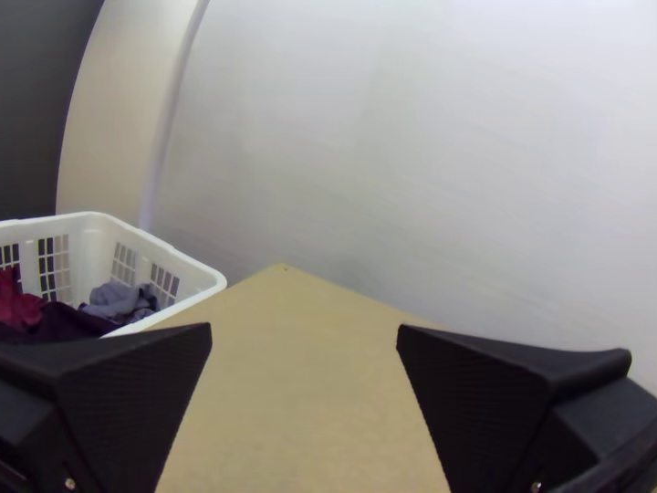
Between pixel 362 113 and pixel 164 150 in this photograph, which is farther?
pixel 164 150

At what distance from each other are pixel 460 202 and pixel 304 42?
458 millimetres

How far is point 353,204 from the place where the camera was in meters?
0.626

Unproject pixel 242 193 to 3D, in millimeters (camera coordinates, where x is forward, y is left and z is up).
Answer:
(669, 189, 119)

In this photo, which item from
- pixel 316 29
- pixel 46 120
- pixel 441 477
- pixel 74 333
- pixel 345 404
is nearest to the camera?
pixel 441 477

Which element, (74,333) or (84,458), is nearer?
(84,458)

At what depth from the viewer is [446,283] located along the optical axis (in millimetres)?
610

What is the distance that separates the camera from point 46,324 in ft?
1.009

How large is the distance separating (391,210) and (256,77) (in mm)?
407

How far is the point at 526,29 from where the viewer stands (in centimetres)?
44.6

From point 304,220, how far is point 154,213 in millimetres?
422

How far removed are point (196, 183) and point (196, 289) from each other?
309 millimetres

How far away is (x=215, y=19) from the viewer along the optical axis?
593 millimetres

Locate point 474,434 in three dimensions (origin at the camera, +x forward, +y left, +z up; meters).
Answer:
(0.063, -0.038, -0.046)

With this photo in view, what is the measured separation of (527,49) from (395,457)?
0.729 meters

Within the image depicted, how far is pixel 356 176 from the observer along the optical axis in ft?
2.001

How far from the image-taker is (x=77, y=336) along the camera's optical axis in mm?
337

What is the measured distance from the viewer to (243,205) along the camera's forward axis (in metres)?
0.676

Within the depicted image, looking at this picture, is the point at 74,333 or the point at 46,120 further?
the point at 46,120

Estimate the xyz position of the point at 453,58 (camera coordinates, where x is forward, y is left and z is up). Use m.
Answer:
(0.508, -0.253, 0.369)

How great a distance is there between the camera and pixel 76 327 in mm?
350

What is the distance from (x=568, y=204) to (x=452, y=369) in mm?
647

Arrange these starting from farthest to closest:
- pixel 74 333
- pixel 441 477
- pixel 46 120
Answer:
pixel 46 120 > pixel 74 333 > pixel 441 477
